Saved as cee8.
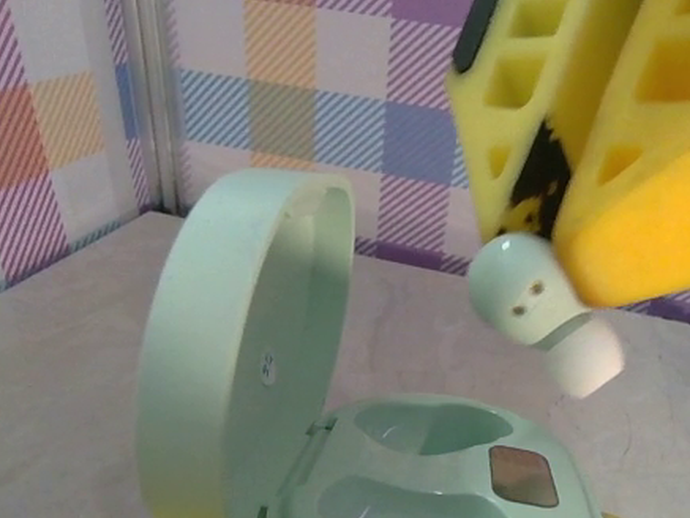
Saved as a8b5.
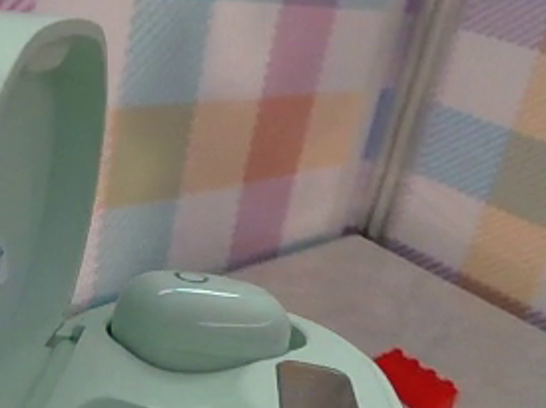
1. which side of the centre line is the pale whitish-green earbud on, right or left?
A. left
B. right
A. left
